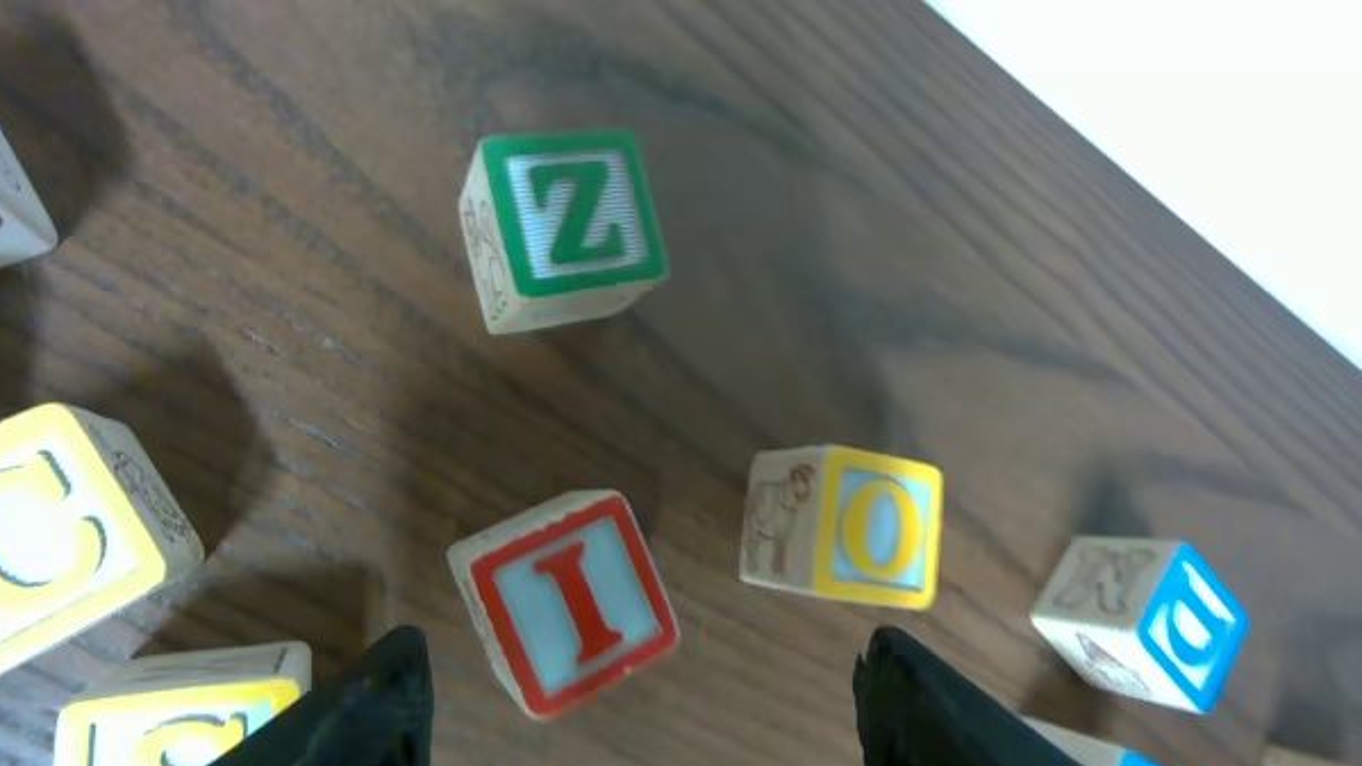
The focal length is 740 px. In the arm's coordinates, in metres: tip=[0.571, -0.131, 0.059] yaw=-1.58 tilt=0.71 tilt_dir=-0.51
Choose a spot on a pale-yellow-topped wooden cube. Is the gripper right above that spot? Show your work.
Pale-yellow-topped wooden cube: at (51, 533)
Going straight down, the gripper lands at: (563, 637)
Error right in the image ≈ -0.073 m
Error up in the image ≈ 0.016 m
Image right, in the arm's axes = (cos(yaw), sin(yaw)) = (cos(-1.58), sin(-1.58)) = (-0.009, -1.000)
Image up, in the arm's axes = (-sin(yaw), cos(yaw)) = (1.000, -0.009)
Move = error right * image right + error up * image up = -0.073 * (-0.009, -1.000) + 0.016 * (1.000, -0.009) = (0.017, 0.073) m
New position = tip + move = (0.571, -0.131) + (0.017, 0.073) = (0.588, -0.058) m
Length of the move = sqrt(0.017^2 + 0.073^2) = 0.075 m
Lined up (within 0.02 m)? 0.075 >= 0.02, so no
